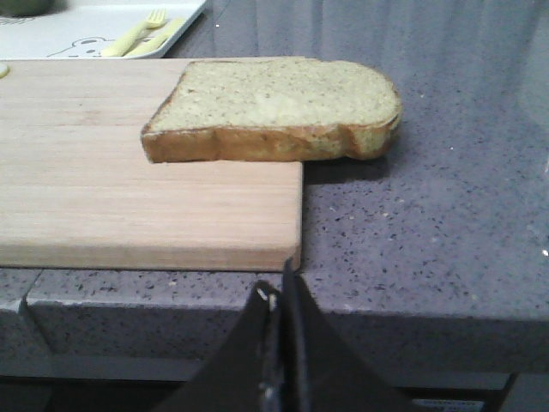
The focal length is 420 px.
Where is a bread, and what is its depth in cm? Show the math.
Position in the image: (285, 109)
Edges: (158, 110), (400, 108)
Apparent size = sqrt((400 - 158)**2 + (110 - 108)**2) = 242 px
Physical size ~ 14.0 cm
Depth = focal length * physical size / apparent size = 420 * 14.0 / 242 = 24.3 cm
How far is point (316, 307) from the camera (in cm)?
9.6
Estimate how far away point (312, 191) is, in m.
0.236
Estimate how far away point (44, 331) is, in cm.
18.7
